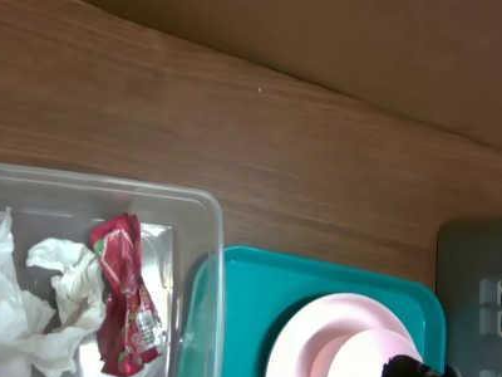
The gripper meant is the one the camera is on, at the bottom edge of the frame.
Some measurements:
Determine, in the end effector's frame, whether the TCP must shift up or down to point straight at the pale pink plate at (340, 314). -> down
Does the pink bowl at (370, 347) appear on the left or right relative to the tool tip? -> right
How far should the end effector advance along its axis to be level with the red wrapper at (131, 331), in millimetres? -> 200
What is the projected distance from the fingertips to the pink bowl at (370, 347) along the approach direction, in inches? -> 9.4
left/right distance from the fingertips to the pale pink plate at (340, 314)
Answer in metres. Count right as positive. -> 0.158
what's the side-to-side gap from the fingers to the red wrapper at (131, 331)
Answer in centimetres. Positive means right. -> -5.0
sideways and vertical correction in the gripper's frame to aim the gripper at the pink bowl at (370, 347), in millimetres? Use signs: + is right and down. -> [178, 211]
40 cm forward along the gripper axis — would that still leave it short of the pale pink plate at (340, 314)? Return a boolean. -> false
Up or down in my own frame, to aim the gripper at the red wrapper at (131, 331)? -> down
